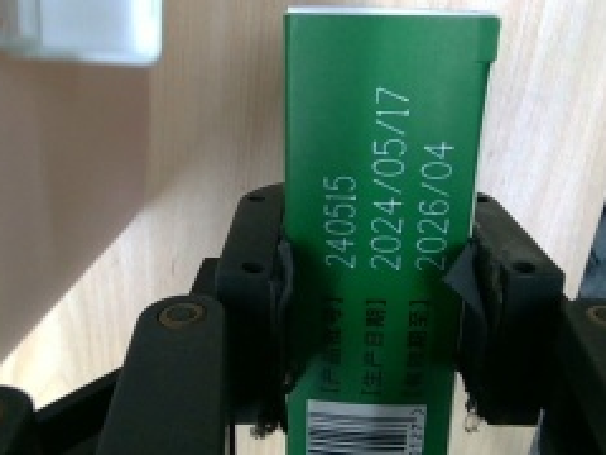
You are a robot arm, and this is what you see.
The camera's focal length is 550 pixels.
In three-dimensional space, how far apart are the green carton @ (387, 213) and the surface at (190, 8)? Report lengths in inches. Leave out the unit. 6
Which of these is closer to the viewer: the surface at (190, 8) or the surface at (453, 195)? surface at (453, 195)
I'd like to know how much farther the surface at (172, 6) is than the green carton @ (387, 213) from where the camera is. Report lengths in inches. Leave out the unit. 5
